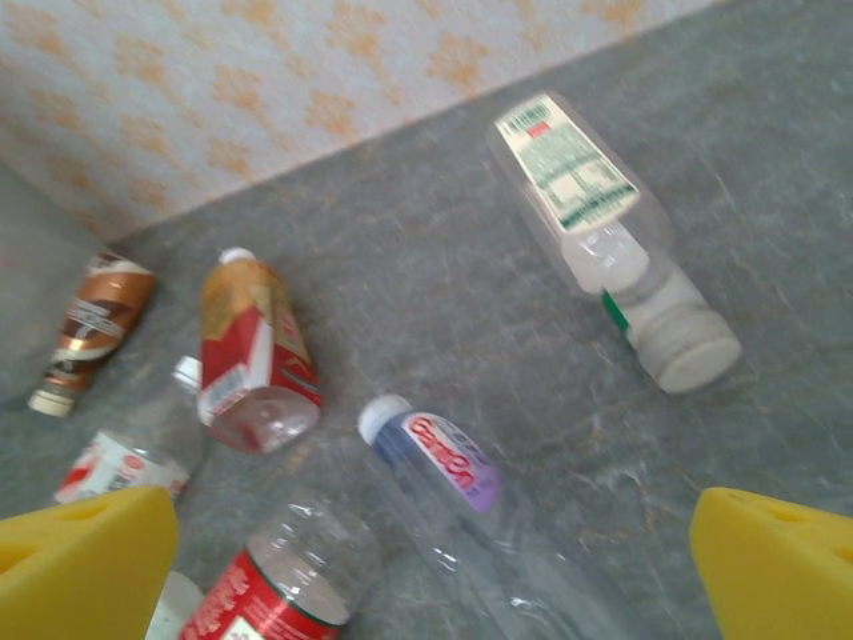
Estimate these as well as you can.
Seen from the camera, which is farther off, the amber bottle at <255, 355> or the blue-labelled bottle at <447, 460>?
Farther: the amber bottle
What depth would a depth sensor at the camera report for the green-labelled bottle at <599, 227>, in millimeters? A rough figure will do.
I'd estimate 260 mm.
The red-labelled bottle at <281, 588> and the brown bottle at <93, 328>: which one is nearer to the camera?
The red-labelled bottle, it seems.
